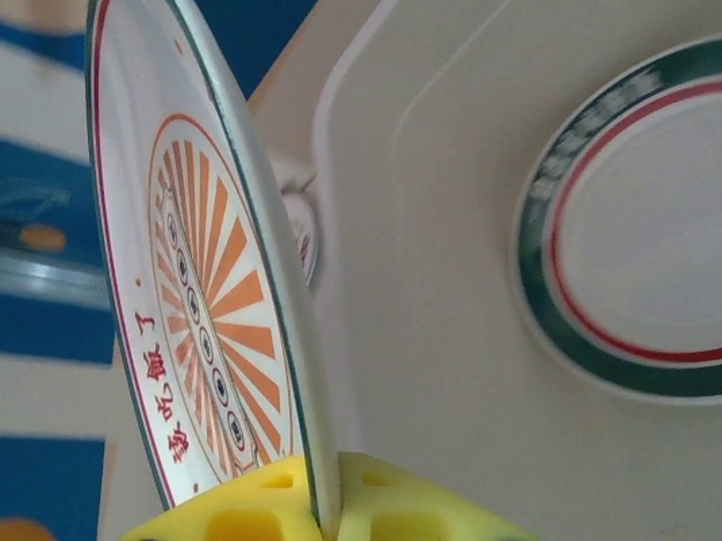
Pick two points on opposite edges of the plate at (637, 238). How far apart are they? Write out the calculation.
True size ≈ 17.6 cm
Edge pixels: (635, 68), (635, 396)
Size in the image = 396 - 68 = 328 px
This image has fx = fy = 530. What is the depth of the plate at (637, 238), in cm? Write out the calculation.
Distance from the camera = focal length * true size / size in the image = 530 * 17.6 / 328 = 28.4 cm
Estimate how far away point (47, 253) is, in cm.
77.9
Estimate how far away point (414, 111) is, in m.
0.30
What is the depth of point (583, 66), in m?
0.29
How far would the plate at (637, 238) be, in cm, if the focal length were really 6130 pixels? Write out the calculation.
Distance from the camera = focal length * true size / size in the image = 6130 * 17.6 / 328 = 328.9 cm
